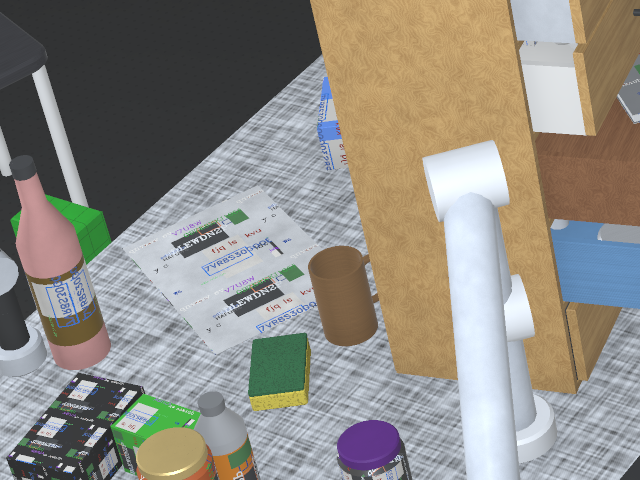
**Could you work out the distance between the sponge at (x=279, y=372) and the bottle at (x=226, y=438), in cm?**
About 22 cm.

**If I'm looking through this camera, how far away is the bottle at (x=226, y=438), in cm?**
About 286 cm.

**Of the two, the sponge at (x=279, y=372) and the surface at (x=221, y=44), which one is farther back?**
The surface at (x=221, y=44).

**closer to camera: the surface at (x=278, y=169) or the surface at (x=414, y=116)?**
The surface at (x=414, y=116).

